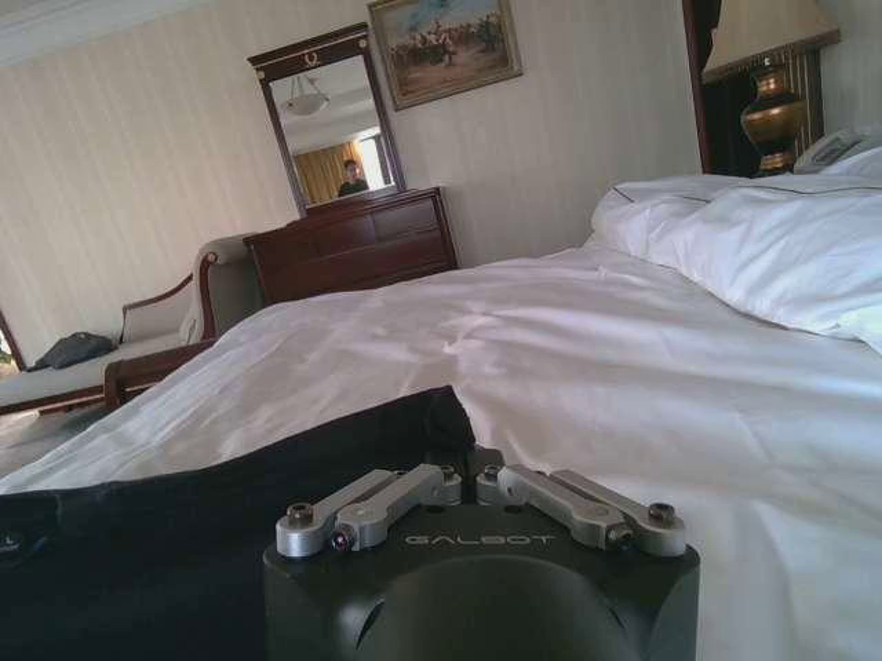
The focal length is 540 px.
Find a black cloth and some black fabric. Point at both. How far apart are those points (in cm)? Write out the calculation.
Black cloth: pixel (347, 189), depth ≈ 340.8 cm
Black fabric: pixel (77, 347), depth ≈ 333.5 cm
Offset in the image plane ≈ 195.4 cm
Depth offset = 340.8 − 333.5 = 7.3 cm
Straight-line distance = √(offset in the image plane² + depth offset²) = √(195.4² + 7.3²) = 195.5 cm
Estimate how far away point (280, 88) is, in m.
3.255
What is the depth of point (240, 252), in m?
3.052
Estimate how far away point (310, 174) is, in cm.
339.2
